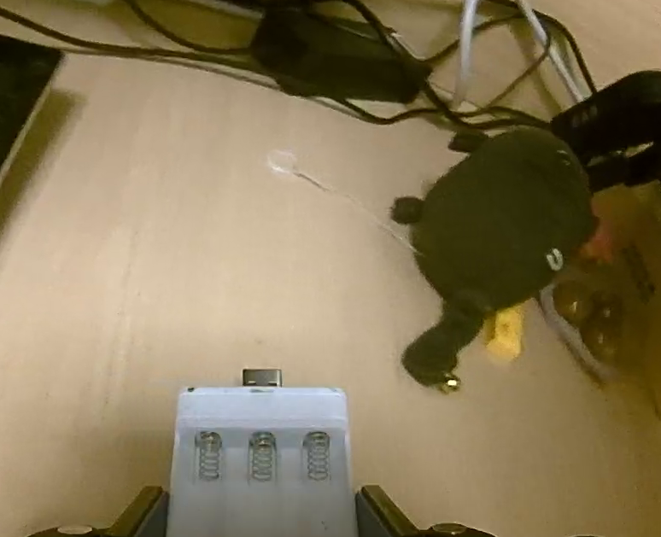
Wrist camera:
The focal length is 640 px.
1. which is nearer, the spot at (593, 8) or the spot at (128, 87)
The spot at (128, 87).
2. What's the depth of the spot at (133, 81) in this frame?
29.9 centimetres.
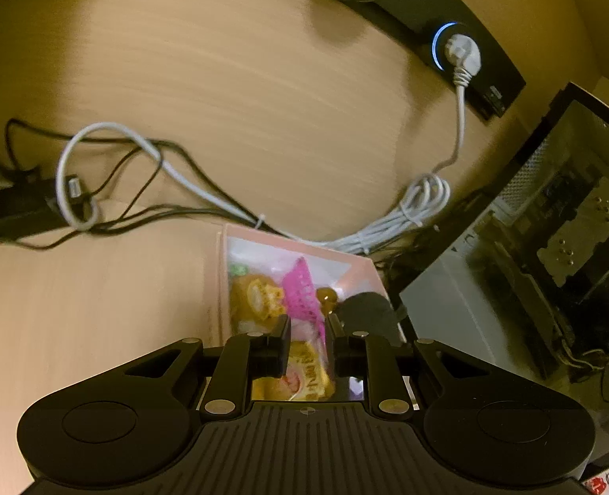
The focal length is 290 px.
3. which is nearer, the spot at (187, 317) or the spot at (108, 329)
The spot at (108, 329).
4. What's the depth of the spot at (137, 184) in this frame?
28.6 centimetres.
